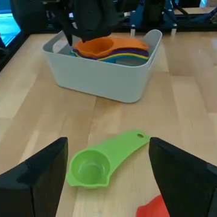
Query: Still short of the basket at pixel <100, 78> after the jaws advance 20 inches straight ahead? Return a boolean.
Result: False
